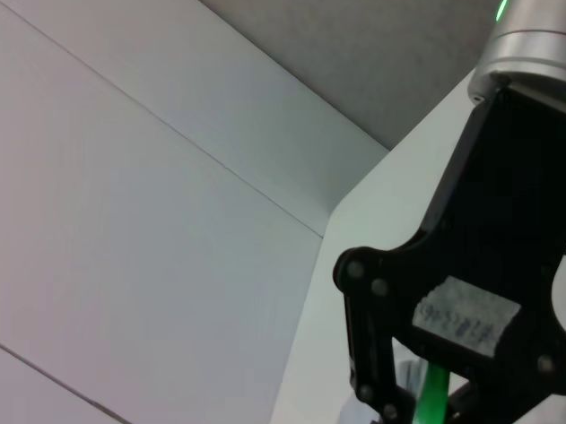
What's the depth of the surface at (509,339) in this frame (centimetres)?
15.4 centimetres
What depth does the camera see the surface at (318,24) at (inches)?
34.9 inches
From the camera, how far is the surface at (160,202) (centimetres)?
64.0 centimetres
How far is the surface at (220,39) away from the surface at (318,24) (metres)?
0.169 metres
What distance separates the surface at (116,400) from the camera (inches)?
18.5 inches
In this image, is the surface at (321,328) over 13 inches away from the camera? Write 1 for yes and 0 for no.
1
